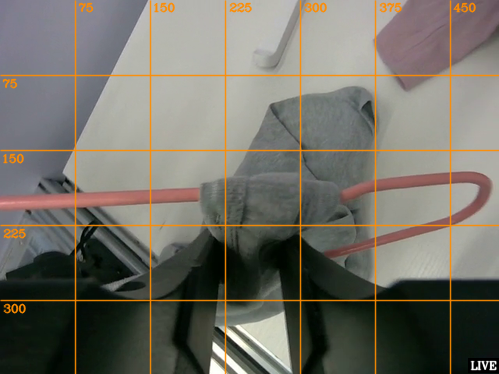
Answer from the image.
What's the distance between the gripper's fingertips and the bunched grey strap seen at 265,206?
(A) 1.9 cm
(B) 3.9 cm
B
